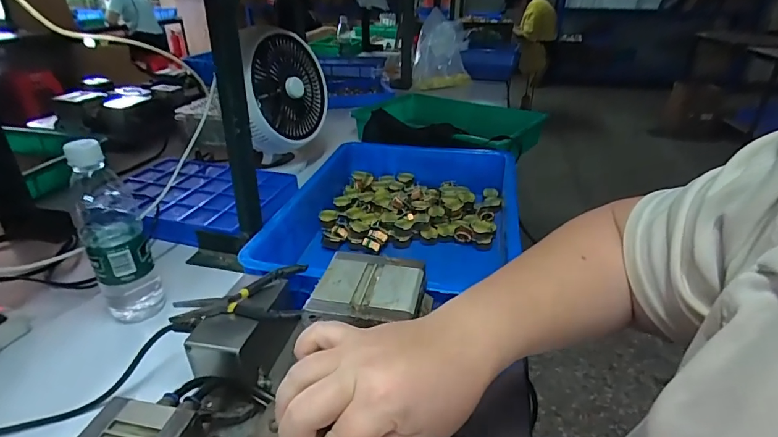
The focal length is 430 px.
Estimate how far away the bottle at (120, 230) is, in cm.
50.9
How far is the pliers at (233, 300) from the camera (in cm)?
41.6
